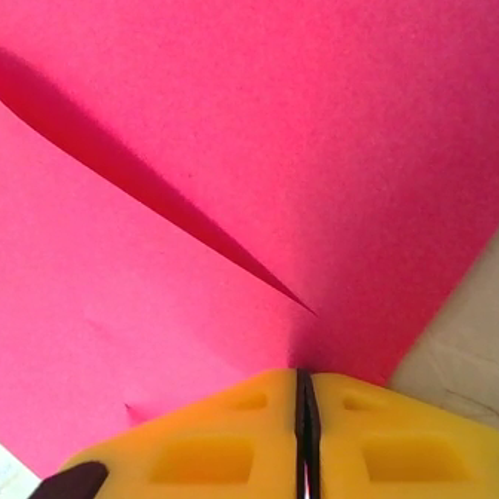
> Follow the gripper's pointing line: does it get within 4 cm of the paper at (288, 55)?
No.
